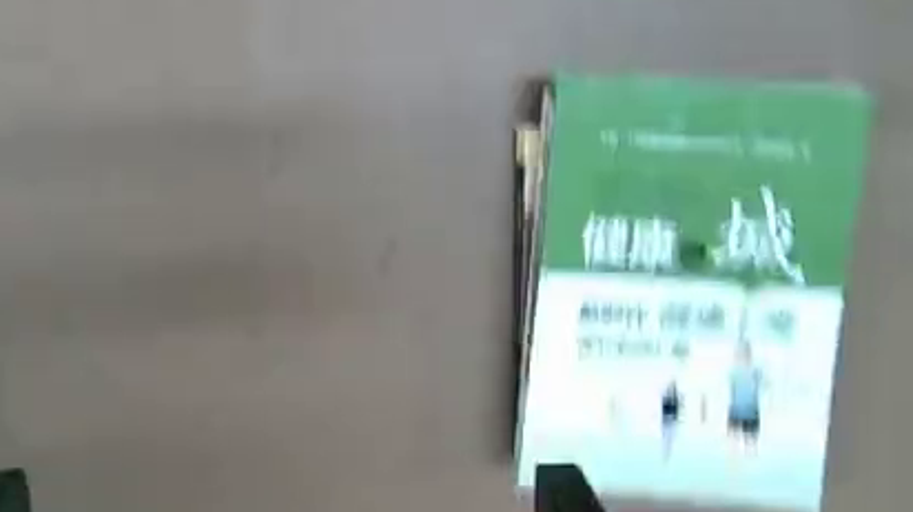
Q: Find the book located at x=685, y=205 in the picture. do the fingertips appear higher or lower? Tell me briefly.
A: In the picture, the fingertips appear lower than the book located at x=685, y=205.
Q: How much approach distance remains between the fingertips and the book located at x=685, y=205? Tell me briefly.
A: It's 31.8 cm.
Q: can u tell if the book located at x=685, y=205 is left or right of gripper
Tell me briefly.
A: Looks like right.
